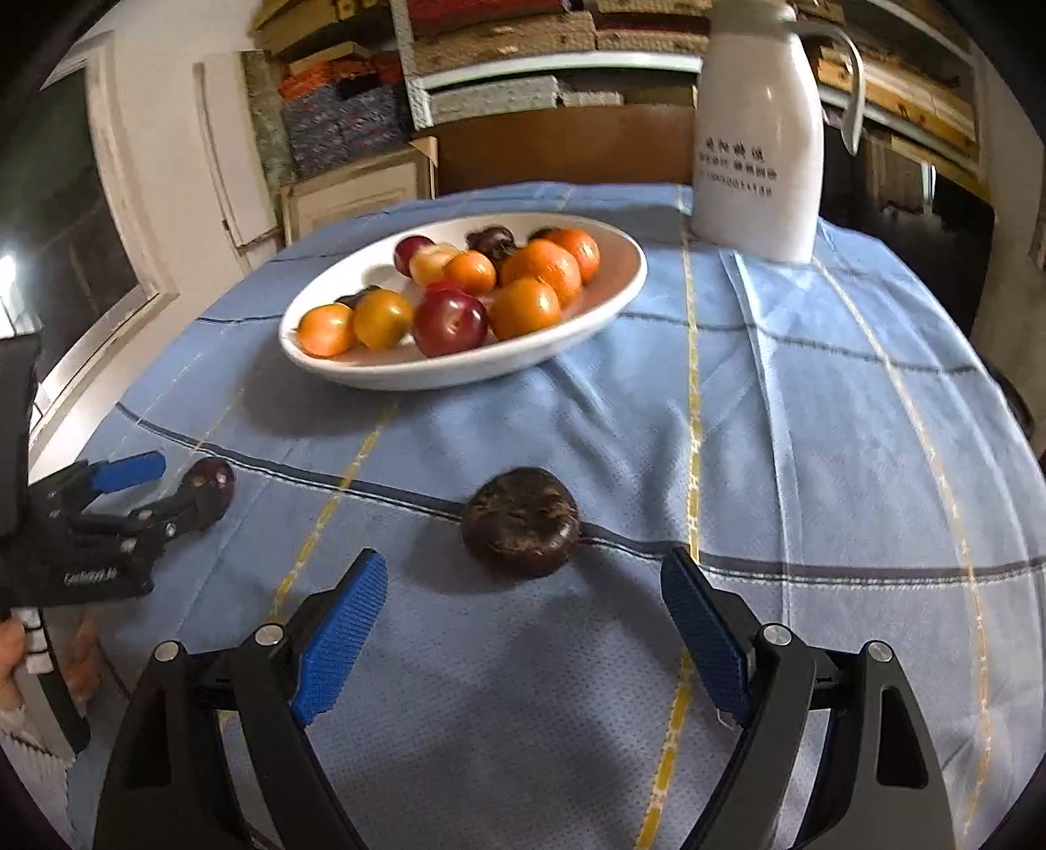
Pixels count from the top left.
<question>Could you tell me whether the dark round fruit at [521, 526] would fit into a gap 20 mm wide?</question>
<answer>No</answer>
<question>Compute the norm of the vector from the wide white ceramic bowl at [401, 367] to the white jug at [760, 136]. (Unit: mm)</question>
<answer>354 mm</answer>
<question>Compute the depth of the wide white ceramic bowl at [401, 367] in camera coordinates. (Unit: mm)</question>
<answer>170 mm</answer>
